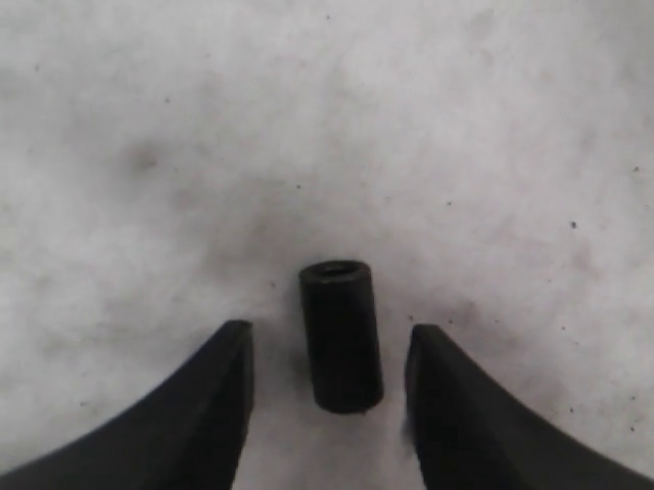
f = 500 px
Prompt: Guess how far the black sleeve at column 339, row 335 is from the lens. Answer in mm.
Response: approximately 113 mm

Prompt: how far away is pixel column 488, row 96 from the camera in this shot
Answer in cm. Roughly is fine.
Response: approximately 13 cm

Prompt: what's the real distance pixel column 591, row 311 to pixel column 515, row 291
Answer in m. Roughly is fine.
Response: approximately 0.03 m

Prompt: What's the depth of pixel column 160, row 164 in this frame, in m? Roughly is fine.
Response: approximately 0.11 m

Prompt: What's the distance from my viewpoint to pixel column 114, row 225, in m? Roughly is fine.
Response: approximately 0.11 m

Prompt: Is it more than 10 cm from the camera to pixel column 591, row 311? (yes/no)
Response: yes

